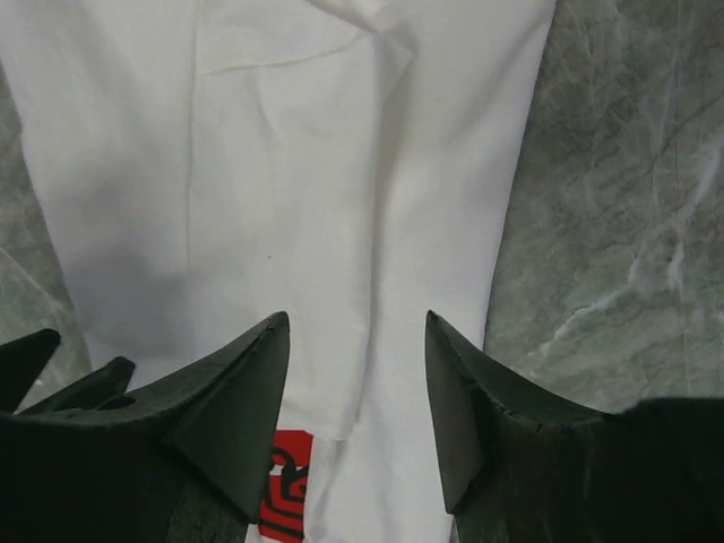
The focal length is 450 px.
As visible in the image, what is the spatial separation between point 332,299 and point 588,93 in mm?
150

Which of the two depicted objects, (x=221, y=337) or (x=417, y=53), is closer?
(x=417, y=53)

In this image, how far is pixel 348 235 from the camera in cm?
22.1

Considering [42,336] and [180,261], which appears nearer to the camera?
[180,261]

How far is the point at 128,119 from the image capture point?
0.227 m

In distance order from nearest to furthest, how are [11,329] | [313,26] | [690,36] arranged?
[690,36]
[313,26]
[11,329]

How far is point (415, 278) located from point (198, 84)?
5.48 inches

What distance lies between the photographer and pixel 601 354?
211mm

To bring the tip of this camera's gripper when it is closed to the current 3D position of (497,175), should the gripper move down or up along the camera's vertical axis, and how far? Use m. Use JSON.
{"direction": "up", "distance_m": 0.058}

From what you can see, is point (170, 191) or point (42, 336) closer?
point (170, 191)

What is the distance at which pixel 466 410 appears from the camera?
0.265ft

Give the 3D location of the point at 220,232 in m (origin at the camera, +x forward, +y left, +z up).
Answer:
(0.240, 0.082, 0.020)

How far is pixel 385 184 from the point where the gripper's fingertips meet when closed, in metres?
0.081

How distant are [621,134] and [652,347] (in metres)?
0.099

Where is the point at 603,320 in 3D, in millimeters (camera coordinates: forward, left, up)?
(204, -107, -24)

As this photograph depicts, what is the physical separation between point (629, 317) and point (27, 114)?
0.328m

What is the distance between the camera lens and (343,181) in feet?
0.689

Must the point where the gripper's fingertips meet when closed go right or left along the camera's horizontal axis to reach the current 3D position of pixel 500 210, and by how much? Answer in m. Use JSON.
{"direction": "right", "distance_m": 0.062}

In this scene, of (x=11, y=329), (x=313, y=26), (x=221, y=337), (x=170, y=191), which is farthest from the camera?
(x=11, y=329)

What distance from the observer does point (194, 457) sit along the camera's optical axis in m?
0.072

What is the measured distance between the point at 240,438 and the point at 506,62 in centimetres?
16.2

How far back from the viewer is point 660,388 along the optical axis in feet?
0.689

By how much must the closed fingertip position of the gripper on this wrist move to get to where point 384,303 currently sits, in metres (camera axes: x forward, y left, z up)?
(0.082, -0.012, 0.001)

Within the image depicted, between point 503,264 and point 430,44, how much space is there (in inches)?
3.91

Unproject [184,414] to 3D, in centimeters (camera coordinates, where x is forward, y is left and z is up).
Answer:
(7.0, 2.9, -2.3)

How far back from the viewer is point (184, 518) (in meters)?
0.072

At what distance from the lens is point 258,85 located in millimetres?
202
